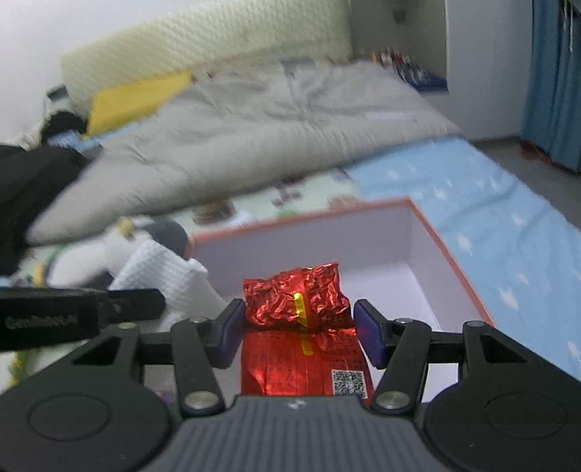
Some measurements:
From where the picture was taken, pixel [369, 104] is about thirty-nine inches away.
The camera is separated from pixel [239, 319] by five inches.
From where the picture was taken, pixel [69, 79] is about sixty-one inches away.
The z-distance from the camera to pixel [186, 48] is sixty-three inches.
Pixel [408, 208] is at a depth of seventeen inches.
From the viewpoint of this photo, pixel [79, 135] is sixty inches away.
The range from the camera to pixel [252, 235] is seventeen inches.
From pixel [79, 135] to pixel [186, 48] it is thirty-one inches.
